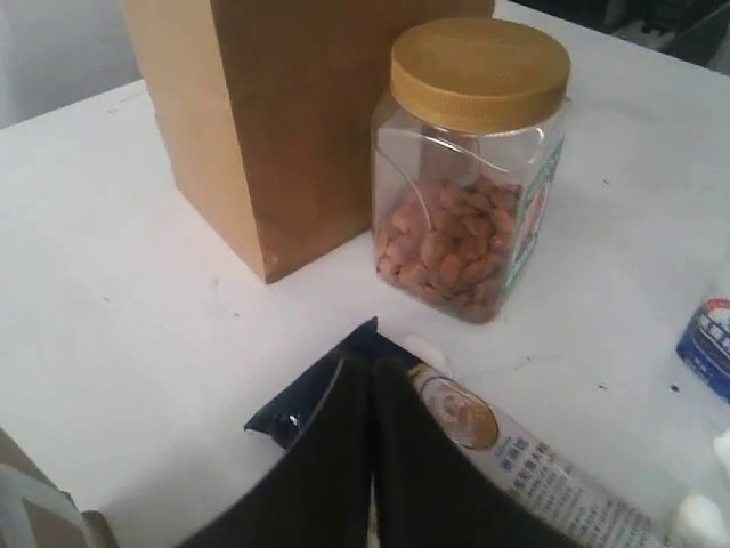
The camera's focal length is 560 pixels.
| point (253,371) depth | 33 centimeters. |
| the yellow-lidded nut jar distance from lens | 29 centimeters. |
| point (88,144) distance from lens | 52 centimeters. |
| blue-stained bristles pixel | Not in frame. |
